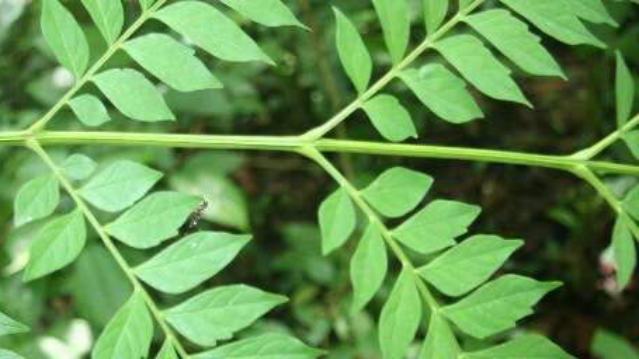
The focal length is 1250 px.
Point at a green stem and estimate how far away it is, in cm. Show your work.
Location: (379, 226)
Opposite edges: (313, 147), (459, 351)
Span in pixels = sqrt((459 - 313)^2 + (351 - 147)^2) = 251 px
Physical span: about 7.4 cm
Depth = focal length * physical span / span in pixels = 1250 * 7.4 / 251 = 36.9 cm
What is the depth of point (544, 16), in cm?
36.1
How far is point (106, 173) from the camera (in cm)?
36.7
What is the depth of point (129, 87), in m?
0.367
